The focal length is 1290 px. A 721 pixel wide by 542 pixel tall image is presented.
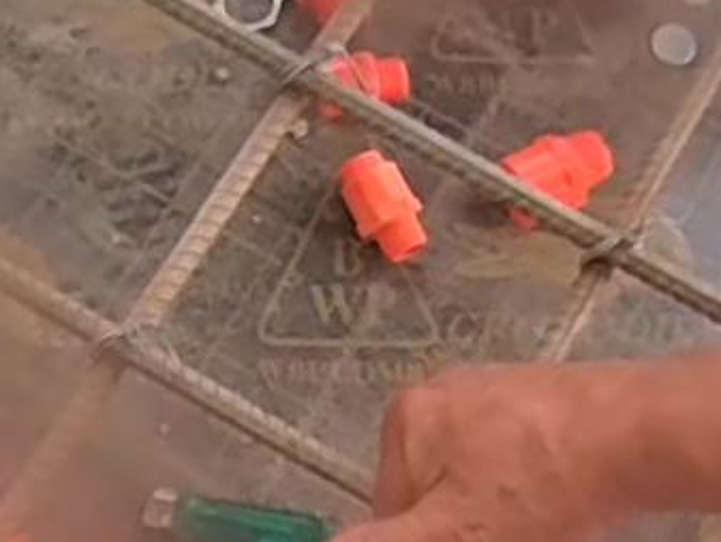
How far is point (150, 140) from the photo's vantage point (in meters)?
0.609

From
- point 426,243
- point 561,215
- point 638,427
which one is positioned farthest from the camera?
point 426,243

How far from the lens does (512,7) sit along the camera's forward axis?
646 millimetres

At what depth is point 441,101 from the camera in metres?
0.630

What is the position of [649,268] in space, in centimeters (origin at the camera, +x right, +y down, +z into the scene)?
(11.8, -0.1, 53.9)

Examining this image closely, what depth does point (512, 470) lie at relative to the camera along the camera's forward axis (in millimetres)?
409

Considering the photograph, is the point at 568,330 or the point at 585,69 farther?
the point at 585,69

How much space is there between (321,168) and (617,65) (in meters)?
0.157

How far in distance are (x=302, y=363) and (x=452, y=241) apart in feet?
0.300

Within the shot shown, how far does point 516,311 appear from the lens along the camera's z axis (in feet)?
1.974

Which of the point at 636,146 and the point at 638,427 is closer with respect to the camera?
the point at 638,427

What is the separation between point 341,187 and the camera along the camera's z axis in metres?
0.599

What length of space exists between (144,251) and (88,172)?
4.8 cm

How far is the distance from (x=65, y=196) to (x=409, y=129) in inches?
6.62

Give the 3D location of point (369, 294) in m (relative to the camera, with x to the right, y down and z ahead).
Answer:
(0.004, 0.011, 0.597)

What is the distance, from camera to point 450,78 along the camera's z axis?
635 millimetres

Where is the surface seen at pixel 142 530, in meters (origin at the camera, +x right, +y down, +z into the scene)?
(-0.093, 0.111, 0.546)

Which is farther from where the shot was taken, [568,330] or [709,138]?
[709,138]

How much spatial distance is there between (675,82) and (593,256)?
0.453ft

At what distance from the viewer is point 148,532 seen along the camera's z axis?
21.45 inches

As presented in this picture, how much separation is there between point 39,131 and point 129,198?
0.180 feet

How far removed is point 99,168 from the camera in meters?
0.602

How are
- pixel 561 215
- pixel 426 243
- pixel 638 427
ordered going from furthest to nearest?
pixel 426 243 > pixel 561 215 > pixel 638 427
